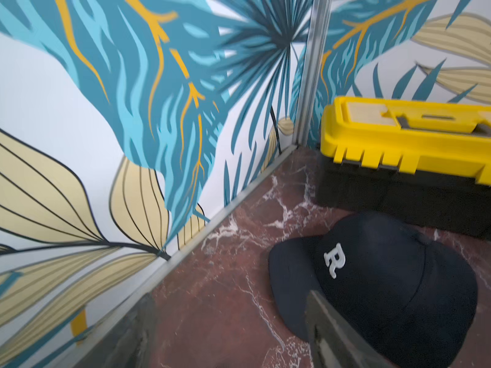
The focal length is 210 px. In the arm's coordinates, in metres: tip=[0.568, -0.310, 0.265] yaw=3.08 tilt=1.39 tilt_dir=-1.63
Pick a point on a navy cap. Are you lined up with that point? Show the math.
Navy cap: at (381, 286)
Where the gripper would land if lowered straight down: below the picture
Offset right in the picture ≈ 0.174 m
Offset up in the picture ≈ 0.078 m
Picture right, in the arm's axes = (cos(yaw), sin(yaw)) = (cos(3.08), sin(3.08)) = (-0.998, 0.062)
Picture up, in the arm's axes = (-sin(yaw), cos(yaw)) = (-0.062, -0.998)
Move = offset right · picture right + offset up · picture up = 0.174 · (-0.998, 0.062) + 0.078 · (-0.062, -0.998) = (-0.178, -0.067) m
Target = tip + move = (0.568, -0.310) + (-0.178, -0.067) = (0.390, -0.377) m
Length of the move = √((-0.178)² + (-0.067)²) = 0.190 m
Lined up (within 0.02 m)? 0.190 ≥ 0.02, so no
